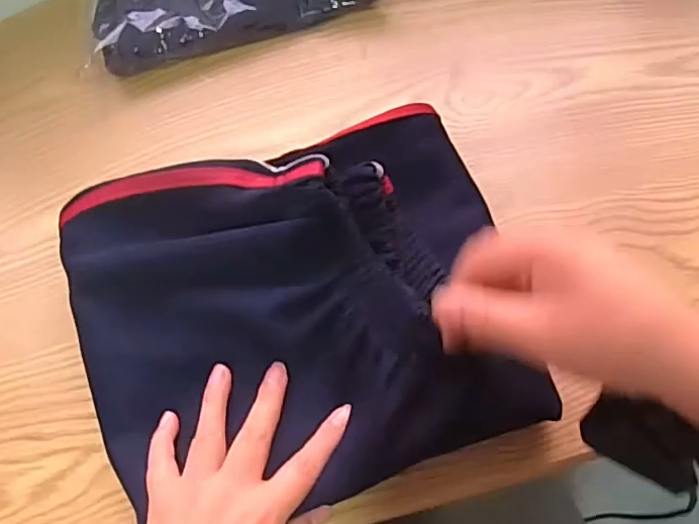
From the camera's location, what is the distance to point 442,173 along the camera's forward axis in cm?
40.3

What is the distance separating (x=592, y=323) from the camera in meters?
0.228

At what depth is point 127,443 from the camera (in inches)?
13.48

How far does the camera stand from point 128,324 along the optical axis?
1.160 feet

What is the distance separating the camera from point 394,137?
409 millimetres

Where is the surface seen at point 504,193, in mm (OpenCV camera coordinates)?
(109, -51, 432)

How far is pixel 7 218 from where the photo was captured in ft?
1.499

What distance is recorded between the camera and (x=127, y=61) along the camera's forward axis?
0.479 metres

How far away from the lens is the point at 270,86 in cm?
48.6

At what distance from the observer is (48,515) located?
34.7cm

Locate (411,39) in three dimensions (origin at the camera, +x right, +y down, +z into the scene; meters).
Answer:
(0.053, -0.191, 0.503)

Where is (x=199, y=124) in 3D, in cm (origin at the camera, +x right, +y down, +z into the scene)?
(-11.6, -11.3, 47.8)
